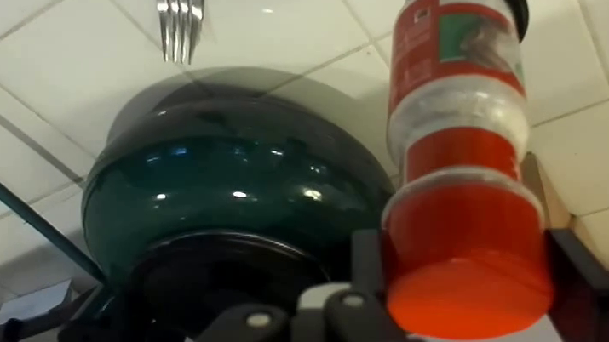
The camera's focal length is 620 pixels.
> Say which is nearer to the lens: pixel (468, 216) or the spice bottle at pixel (454, 84). Use a full sentence.
Pixel (468, 216) and the spice bottle at pixel (454, 84) differ in depth, and the closer of them is pixel (468, 216).
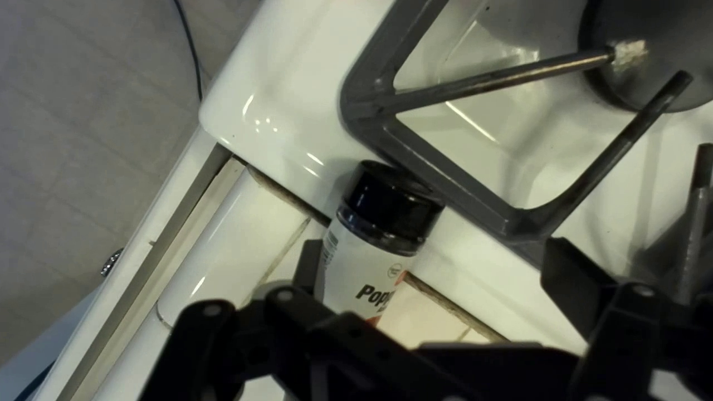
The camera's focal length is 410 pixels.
> Say which is nearer to the lens: the black-lidded jar at pixel (369, 261) or the burner grate at pixel (454, 186). Use a full sentence.
The black-lidded jar at pixel (369, 261) and the burner grate at pixel (454, 186) differ in depth, and the closer of them is the black-lidded jar.
